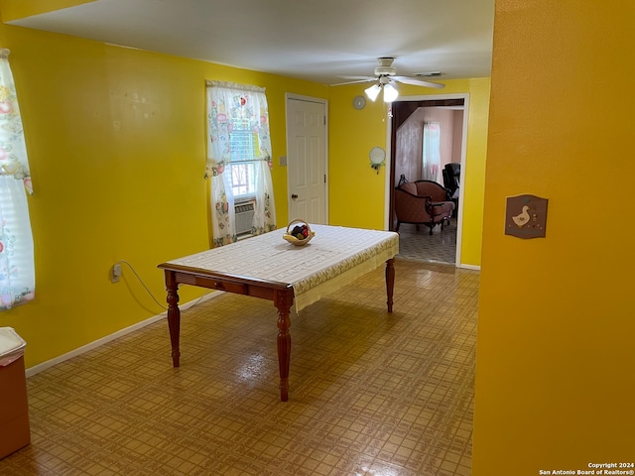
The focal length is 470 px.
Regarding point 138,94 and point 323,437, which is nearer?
point 323,437

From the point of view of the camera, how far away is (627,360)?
126 centimetres

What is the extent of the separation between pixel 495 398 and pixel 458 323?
99.2 inches

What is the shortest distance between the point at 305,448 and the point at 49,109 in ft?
8.65

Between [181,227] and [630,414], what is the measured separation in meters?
3.60

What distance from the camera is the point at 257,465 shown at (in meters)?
2.21

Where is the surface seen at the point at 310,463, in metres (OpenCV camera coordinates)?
(-0.04, 1.07, 2.22)

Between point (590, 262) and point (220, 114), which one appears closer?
point (590, 262)

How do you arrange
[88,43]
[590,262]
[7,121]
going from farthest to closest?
[88,43], [7,121], [590,262]

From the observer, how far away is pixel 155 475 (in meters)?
2.15

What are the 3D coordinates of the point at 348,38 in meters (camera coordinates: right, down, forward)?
(0.21, -1.35, 3.15)

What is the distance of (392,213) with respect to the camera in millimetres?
6234

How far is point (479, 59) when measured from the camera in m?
4.07

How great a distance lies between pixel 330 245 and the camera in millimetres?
3533

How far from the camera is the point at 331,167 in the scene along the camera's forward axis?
6.41 meters

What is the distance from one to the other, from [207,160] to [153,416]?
2425 millimetres

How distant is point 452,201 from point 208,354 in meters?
6.10

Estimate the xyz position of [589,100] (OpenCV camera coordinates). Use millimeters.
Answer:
(705, -356, 1210)

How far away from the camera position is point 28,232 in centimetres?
293

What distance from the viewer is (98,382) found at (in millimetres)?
3008

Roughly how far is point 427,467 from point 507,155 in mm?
1563

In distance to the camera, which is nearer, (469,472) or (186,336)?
(469,472)

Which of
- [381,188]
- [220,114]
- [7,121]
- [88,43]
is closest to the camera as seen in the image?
[7,121]
